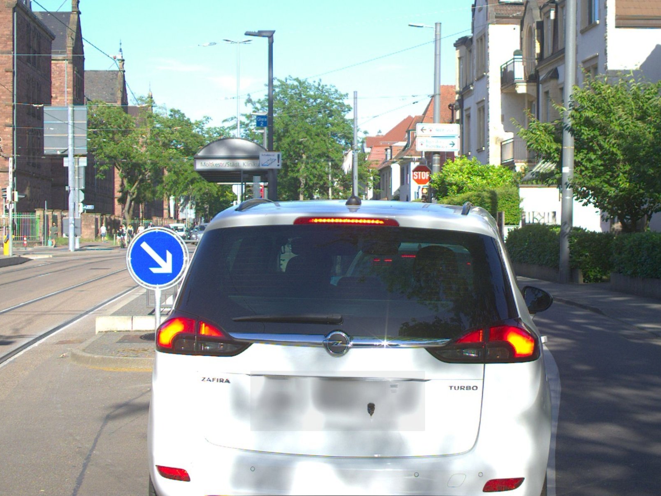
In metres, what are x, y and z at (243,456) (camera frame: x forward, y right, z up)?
(5.91, -0.36, -0.86)

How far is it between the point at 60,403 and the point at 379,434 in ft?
21.9

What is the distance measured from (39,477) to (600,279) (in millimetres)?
27068

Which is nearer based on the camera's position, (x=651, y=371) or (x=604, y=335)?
(x=651, y=371)

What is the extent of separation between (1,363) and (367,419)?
10306 mm

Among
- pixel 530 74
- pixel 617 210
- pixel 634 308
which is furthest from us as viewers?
pixel 530 74

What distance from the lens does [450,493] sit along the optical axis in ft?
18.8

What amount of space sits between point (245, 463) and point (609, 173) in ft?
97.6

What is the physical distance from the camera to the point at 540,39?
2594 inches

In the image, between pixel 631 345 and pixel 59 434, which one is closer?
pixel 59 434

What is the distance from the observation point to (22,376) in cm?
1403

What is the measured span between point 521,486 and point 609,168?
97.2 feet

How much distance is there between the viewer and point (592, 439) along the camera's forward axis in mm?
10398

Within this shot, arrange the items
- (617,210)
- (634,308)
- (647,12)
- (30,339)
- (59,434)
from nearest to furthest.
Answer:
(59,434) < (30,339) < (634,308) < (617,210) < (647,12)

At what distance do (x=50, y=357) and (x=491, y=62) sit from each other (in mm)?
56791

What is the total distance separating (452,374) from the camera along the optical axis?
18.9 feet

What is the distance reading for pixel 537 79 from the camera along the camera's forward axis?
2504 inches

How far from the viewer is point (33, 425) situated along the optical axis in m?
10.7

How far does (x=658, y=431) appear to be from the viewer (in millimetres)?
10878

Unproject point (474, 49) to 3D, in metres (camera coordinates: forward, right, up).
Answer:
(75.51, 7.65, 10.52)

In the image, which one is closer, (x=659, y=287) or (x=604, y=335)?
(x=604, y=335)

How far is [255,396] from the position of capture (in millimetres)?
5860

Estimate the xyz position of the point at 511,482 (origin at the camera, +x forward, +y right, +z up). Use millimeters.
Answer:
(5798, 740, -953)
